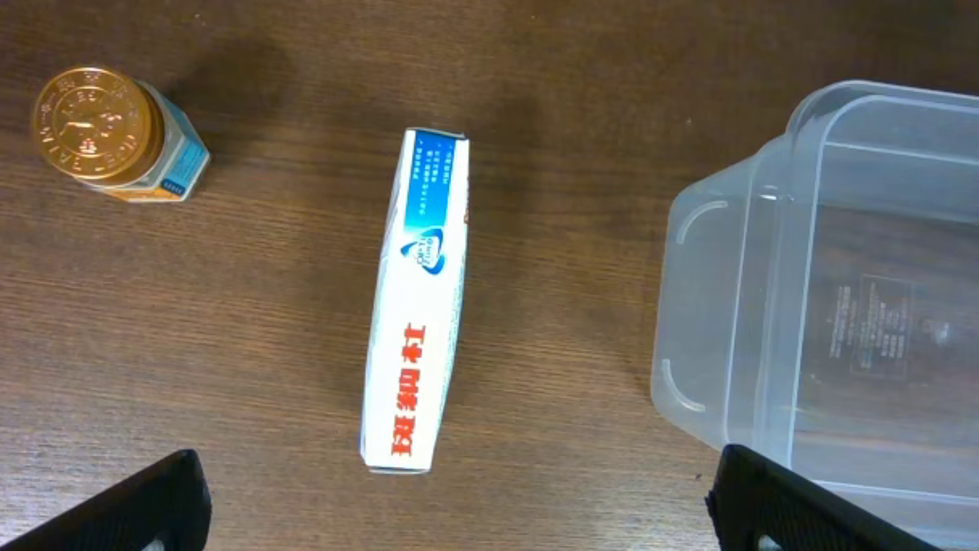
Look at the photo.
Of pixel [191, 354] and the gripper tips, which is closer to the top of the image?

pixel [191, 354]

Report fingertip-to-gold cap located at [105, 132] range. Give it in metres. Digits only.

0.167

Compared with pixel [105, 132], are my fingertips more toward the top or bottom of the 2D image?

bottom

